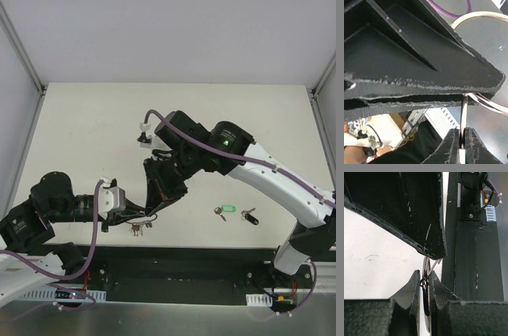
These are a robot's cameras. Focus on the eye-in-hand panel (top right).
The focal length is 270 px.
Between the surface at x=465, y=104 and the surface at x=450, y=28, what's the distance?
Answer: I get 0.04 m.
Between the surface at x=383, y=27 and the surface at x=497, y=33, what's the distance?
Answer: I get 0.37 m.
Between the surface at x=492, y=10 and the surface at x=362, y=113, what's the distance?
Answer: I get 0.38 m.
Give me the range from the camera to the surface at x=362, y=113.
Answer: Roughly 0.15 m.
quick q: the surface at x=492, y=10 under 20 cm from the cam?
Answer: No.
